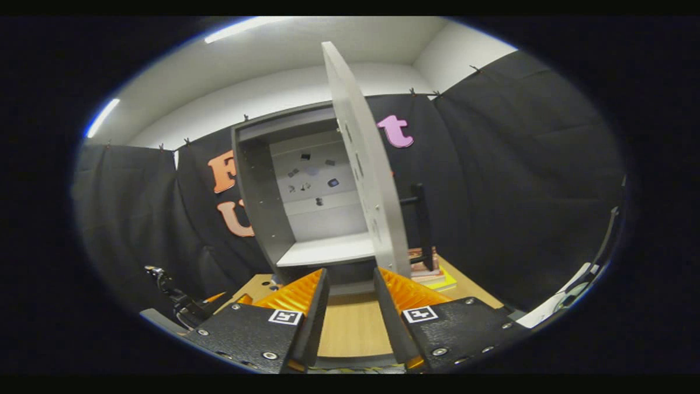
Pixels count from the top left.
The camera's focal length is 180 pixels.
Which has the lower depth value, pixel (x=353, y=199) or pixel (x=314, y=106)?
pixel (x=314, y=106)

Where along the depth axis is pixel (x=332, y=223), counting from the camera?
93cm

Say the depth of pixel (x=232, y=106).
79cm

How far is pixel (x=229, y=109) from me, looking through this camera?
79cm

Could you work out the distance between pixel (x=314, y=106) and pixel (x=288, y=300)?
63cm

